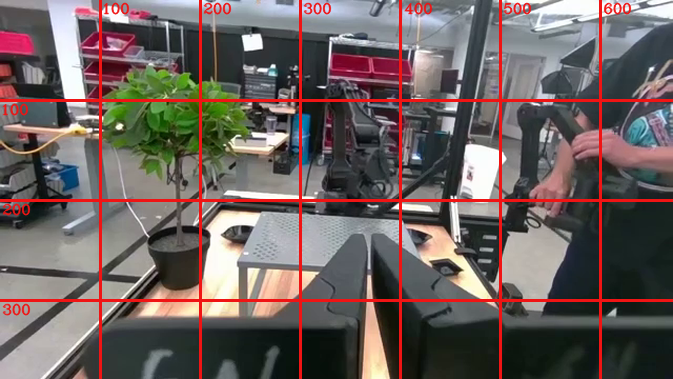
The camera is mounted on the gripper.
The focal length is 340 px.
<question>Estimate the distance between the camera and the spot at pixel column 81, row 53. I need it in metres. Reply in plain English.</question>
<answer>Somewhere near 4.17 metres.</answer>
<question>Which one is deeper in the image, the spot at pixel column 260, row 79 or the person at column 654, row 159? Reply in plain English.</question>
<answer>The spot at pixel column 260, row 79 is the more distant one.</answer>
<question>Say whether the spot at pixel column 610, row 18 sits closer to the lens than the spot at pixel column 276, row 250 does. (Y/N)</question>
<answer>N</answer>
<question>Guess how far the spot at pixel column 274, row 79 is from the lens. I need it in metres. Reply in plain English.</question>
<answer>4.50 metres, roughly.</answer>
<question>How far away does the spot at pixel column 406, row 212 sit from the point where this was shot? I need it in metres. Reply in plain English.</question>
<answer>Around 1.14 metres.</answer>
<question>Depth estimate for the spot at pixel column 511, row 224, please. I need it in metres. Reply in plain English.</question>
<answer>Approximately 1.14 metres.</answer>
